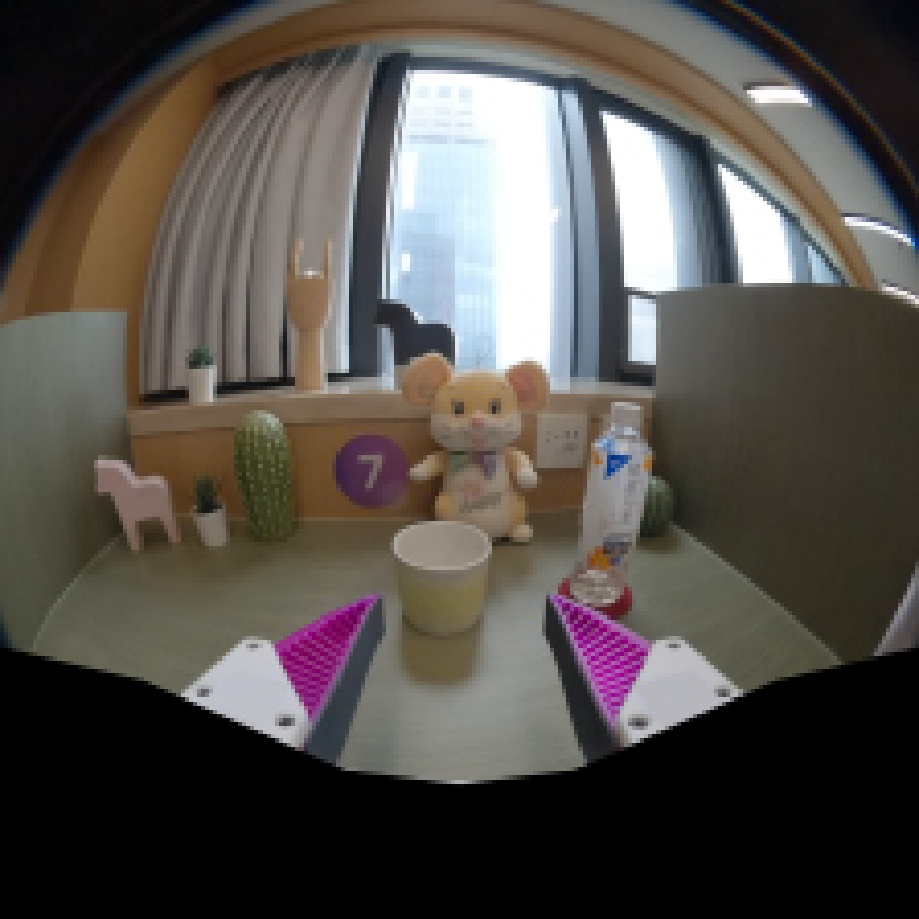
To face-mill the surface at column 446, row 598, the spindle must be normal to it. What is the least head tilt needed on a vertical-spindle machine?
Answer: Roughly 86°
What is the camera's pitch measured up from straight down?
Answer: Roughly 73°
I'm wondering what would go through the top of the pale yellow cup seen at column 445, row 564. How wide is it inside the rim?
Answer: Roughly 8.6 cm
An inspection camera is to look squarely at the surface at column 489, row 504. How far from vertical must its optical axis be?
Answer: Roughly 71°
